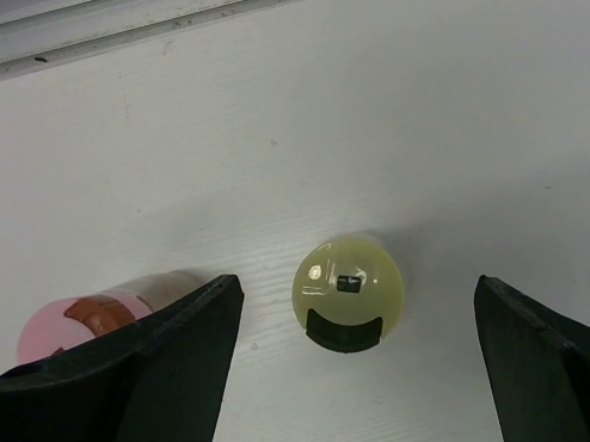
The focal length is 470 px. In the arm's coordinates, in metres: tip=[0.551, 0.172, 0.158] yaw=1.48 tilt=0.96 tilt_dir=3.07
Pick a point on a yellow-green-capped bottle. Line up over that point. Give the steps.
Yellow-green-capped bottle: at (348, 283)
Going straight down, the gripper lands at: (360, 281)
Error right in the image ≈ -0.005 m
Error up in the image ≈ 0.000 m
Image right, in the arm's axes = (cos(yaw), sin(yaw)) = (cos(1.48), sin(1.48)) = (0.091, 0.996)
Image up, in the arm's axes = (-sin(yaw), cos(yaw)) = (-0.996, 0.091)
Move = error right · image right + error up · image up = -0.005 · (0.091, 0.996) + 0.000 · (-0.996, 0.091) = (0.000, -0.005) m
New position = tip + move = (0.551, 0.172) + (0.000, -0.005) = (0.551, 0.167) m
Distance to move = √(0.000² + (-0.005)²) = 0.005 m
Lined up already (within 0.02 m)? 0.005 < 0.02, so yes
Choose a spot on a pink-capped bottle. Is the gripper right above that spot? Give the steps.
Pink-capped bottle: at (62, 323)
Going straight down, the gripper lands at: (360, 281)
Error right in the image ≈ -0.125 m
Error up in the image ≈ -0.017 m
Image right, in the arm's axes = (cos(yaw), sin(yaw)) = (cos(1.48), sin(1.48)) = (0.091, 0.996)
Image up, in the arm's axes = (-sin(yaw), cos(yaw)) = (-0.996, 0.091)
Move = error right · image right + error up · image up = -0.125 · (0.091, 0.996) + (-0.017) · (-0.996, 0.091) = (0.006, -0.126) m
New position = tip + move = (0.551, 0.172) + (0.006, -0.126) = (0.557, 0.046) m
Distance to move = √(0.006² + (-0.126)²) = 0.126 m
Lined up (within 0.02 m)? 0.126 ≥ 0.02, so no
